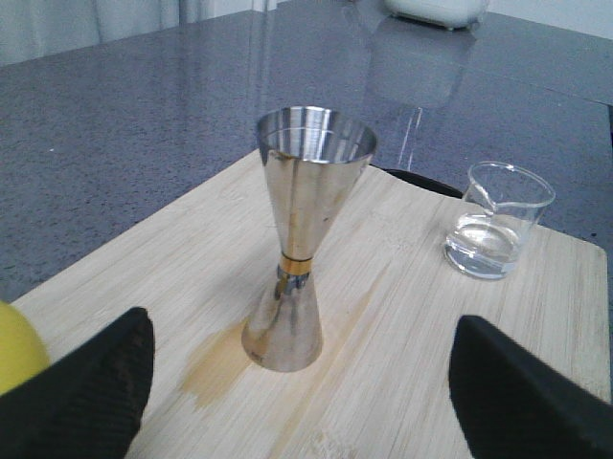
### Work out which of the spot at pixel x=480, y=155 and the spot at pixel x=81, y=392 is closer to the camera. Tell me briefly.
The closer one is the spot at pixel x=81, y=392.

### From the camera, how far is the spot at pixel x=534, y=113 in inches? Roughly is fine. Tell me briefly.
Roughly 25 inches from the viewpoint.

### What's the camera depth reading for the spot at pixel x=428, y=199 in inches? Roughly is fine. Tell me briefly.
15 inches.

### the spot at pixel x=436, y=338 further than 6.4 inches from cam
yep

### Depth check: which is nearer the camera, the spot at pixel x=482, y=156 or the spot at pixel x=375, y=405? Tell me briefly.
The spot at pixel x=375, y=405, it seems.

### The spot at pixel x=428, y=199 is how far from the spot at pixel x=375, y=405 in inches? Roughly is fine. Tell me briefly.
roughly 8 inches

